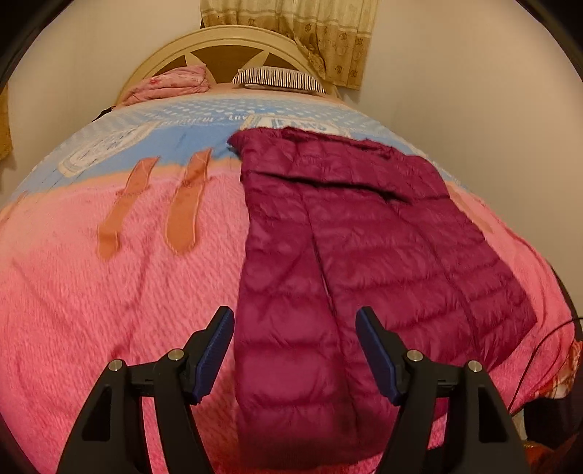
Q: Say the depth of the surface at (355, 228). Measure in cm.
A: Roughly 25.8 cm.
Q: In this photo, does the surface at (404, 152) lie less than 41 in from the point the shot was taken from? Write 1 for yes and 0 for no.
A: 1
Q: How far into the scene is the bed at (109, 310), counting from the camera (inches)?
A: Maybe 5.9 in.
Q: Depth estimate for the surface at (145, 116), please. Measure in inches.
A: It's roughly 24.2 in from the lens.
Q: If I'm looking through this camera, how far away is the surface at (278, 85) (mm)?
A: It's 1199 mm away.
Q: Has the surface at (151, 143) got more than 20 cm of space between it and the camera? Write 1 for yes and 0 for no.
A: 1
